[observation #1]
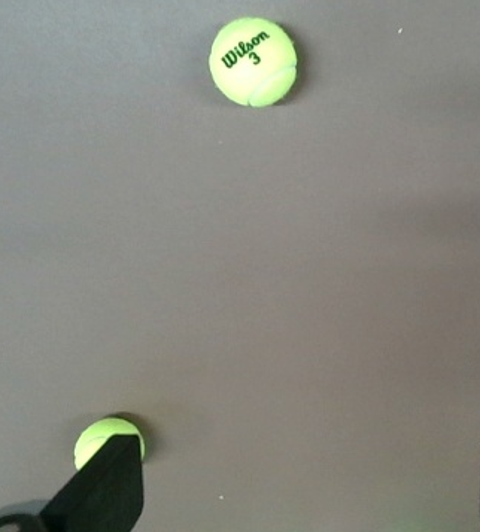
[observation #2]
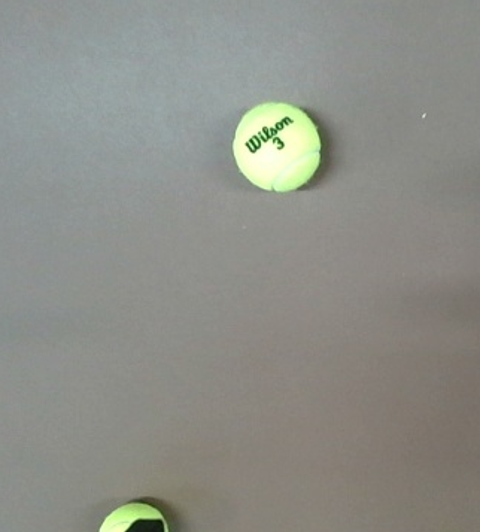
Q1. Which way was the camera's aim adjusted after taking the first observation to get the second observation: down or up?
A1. Up.

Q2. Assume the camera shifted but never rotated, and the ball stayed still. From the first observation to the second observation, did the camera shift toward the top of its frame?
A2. Yes.

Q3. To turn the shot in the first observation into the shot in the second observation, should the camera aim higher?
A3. Yes.

